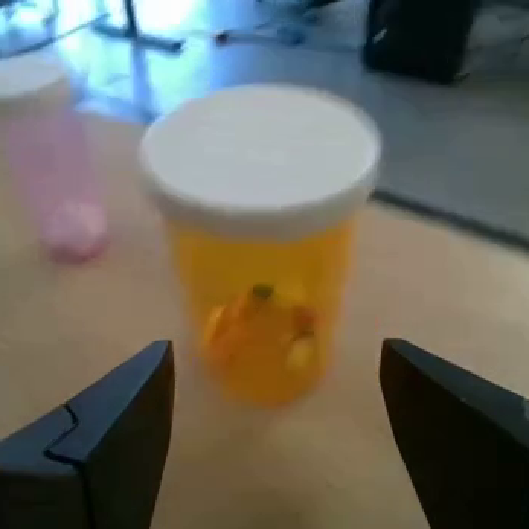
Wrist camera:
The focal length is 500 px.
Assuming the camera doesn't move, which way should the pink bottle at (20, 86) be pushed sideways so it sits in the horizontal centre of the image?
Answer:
right
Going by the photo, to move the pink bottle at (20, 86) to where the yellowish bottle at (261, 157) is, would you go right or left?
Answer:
right
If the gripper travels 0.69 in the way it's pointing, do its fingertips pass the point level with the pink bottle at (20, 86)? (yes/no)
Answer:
No.
